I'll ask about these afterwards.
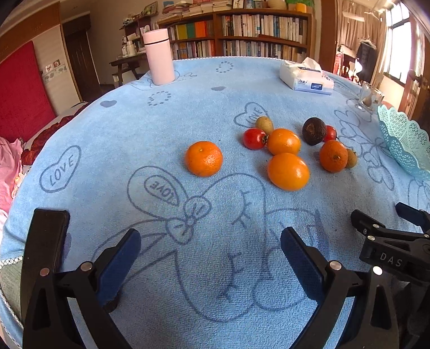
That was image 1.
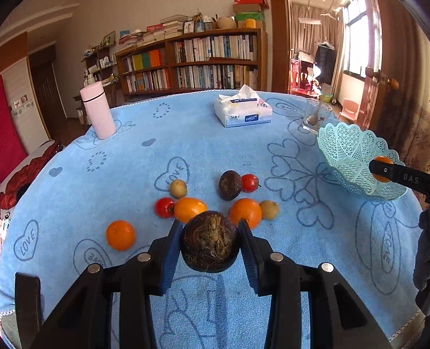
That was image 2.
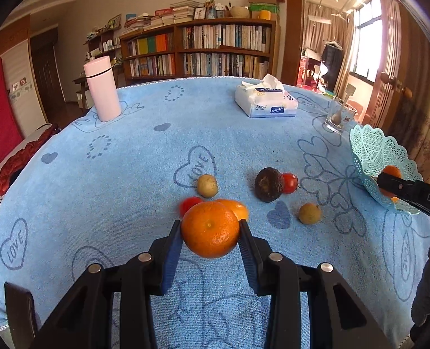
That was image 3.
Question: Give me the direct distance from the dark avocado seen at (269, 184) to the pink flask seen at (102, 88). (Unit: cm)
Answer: about 38.9 centimeters

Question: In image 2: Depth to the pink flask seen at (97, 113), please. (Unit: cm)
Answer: about 36.1 centimeters

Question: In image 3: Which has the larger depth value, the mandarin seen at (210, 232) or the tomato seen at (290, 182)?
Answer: the tomato

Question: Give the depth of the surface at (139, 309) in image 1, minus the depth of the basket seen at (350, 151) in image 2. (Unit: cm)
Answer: -20.3 centimeters

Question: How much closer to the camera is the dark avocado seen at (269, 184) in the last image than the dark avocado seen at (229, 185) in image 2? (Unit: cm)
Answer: 4.0 centimeters

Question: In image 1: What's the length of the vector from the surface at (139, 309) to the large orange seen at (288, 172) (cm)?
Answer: about 17.5 centimeters

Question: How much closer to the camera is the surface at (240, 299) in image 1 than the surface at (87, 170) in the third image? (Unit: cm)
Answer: 11.6 centimeters

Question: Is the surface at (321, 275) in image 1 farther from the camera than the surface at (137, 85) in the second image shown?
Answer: no

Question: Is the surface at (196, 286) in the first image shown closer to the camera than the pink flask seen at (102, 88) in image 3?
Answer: yes

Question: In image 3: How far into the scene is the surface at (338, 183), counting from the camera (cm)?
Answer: about 22.4 centimeters

